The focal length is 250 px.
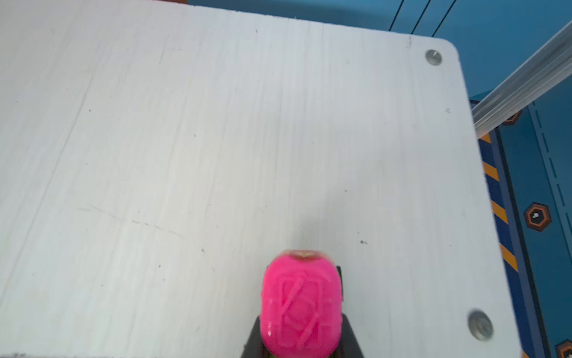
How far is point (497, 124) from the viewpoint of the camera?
499 millimetres

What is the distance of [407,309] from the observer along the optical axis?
4.56 inches

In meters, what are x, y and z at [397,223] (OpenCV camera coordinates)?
(0.060, 0.023, 0.131)

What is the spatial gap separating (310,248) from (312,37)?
136 mm

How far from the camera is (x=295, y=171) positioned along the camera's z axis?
140mm

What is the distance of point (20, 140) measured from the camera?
0.141 metres

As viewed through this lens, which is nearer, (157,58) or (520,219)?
(157,58)

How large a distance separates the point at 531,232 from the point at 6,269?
0.622m

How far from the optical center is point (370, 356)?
10.9 centimetres

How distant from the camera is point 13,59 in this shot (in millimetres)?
159

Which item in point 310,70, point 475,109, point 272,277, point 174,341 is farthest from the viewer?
point 475,109

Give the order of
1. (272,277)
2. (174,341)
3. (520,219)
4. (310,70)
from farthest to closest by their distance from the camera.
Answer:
(520,219), (310,70), (174,341), (272,277)

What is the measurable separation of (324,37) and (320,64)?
2.4cm

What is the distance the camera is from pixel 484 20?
36.6cm

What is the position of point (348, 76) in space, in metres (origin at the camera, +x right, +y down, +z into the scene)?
(0.042, -0.064, 0.166)

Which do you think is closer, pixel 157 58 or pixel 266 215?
pixel 266 215

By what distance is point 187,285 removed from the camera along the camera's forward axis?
0.386 ft

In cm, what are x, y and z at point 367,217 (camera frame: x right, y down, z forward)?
(4.4, 1.9, 13.1)

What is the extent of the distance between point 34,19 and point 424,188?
259 millimetres

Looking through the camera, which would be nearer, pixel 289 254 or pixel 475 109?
pixel 289 254

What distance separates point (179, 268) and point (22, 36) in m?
0.170

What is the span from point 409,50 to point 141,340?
0.223 metres

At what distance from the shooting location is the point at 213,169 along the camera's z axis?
0.455 feet
